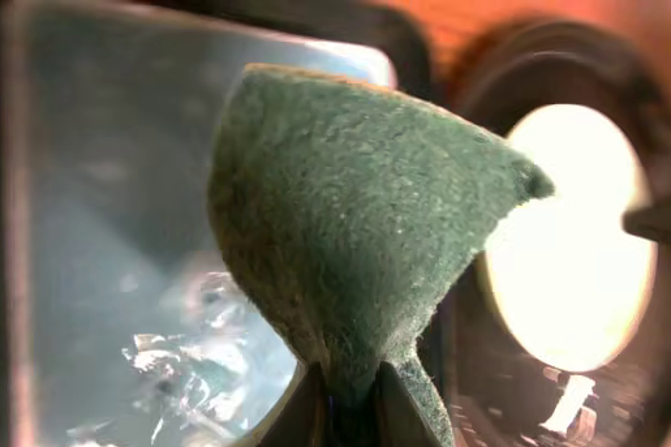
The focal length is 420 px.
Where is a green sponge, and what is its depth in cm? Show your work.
Pixel: (365, 189)
Endpoints: (309, 363), (408, 97)
Size in pixels = sqrt((408 - 309)^2 + (363 - 97)^2) = 284 px
Physical size: about 5.9 cm
Distance from the camera = focal length * physical size / size in pixels = 420 * 5.9 / 284 = 8.7 cm
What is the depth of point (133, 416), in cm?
17.6
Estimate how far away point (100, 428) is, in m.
0.17
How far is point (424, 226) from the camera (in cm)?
8.7
